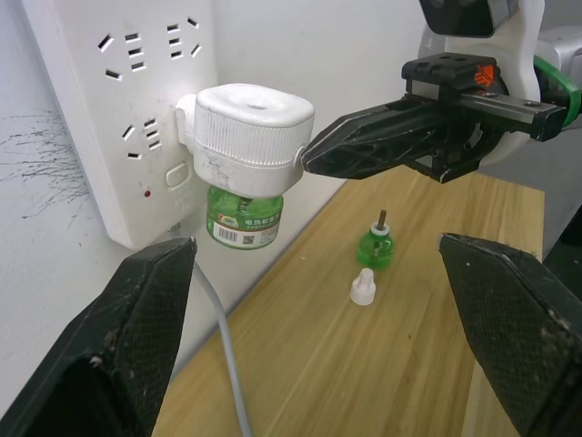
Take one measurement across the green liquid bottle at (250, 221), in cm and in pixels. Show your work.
Real size ≈ 4.2 cm
Opposite edges: (207, 214), (278, 226)
Size in the image = √((278 - 207)² + (226 - 214)²) = 72 px
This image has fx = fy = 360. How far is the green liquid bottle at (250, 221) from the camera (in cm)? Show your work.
Depth = focal length × real size / size in the image = 360 × 4.2 / 72 = 21.0 cm
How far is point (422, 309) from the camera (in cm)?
39.4
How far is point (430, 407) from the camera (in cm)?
30.9
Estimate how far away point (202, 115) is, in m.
0.17
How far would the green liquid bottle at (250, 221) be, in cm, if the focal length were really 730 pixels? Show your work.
Depth = focal length × real size / size in the image = 730 × 4.2 / 72 = 42.6 cm
